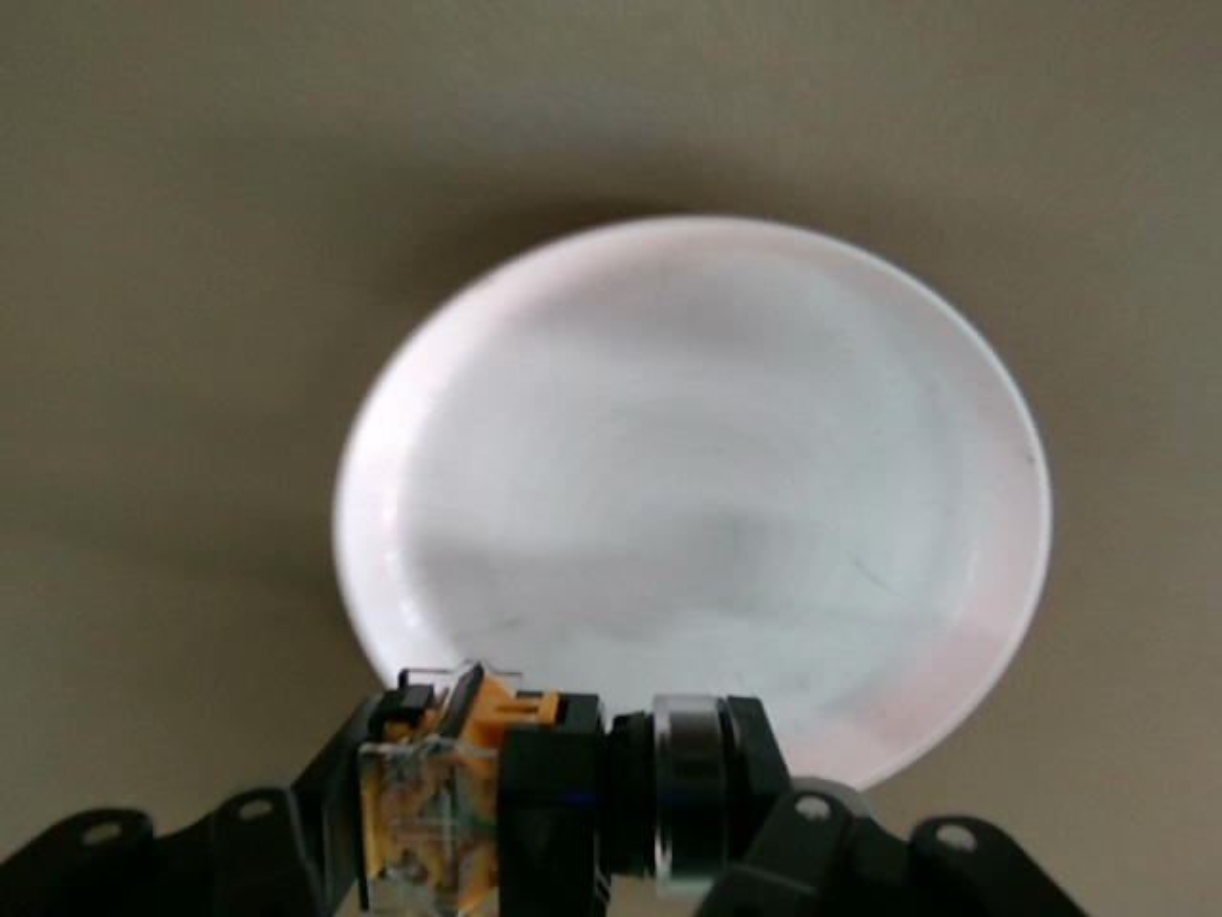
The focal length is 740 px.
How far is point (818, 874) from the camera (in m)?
0.095
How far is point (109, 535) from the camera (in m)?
0.216
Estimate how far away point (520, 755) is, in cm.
12.3
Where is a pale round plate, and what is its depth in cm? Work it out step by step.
Location: (690, 453)
Edge pixels: (362, 405), (1047, 555)
Size in the image = √((1047 − 362)² + (555 − 405)²) = 701 px
Physical size ≈ 17.2 cm
Depth = focal length × physical size / size in the image = 740 × 17.2 / 701 = 18.2 cm
